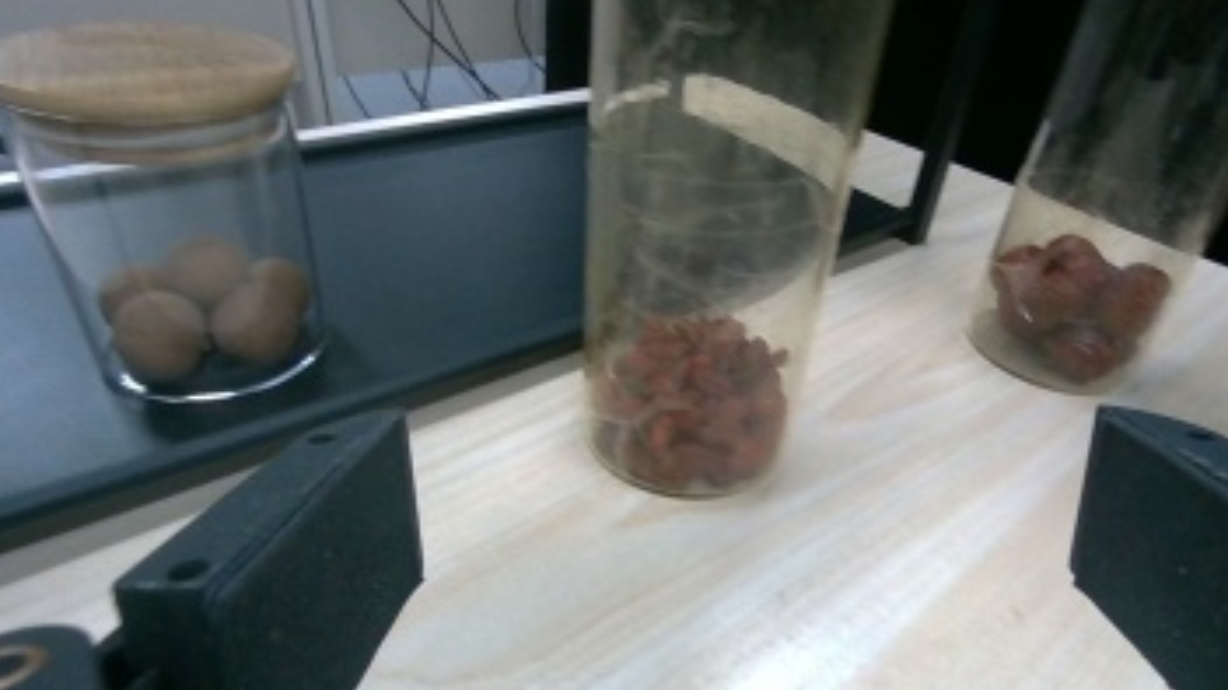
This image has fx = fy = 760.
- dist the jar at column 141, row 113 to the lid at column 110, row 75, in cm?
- Estimated: 1.7 centimeters.
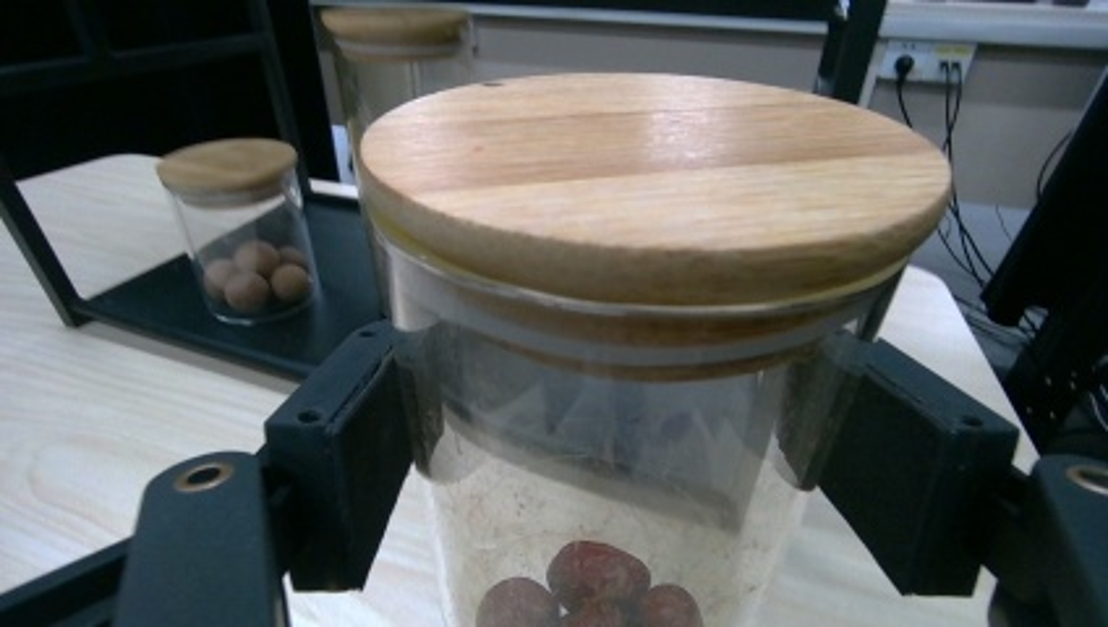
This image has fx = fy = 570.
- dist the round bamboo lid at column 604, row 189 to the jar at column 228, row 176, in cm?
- Estimated: 29.0 centimeters.
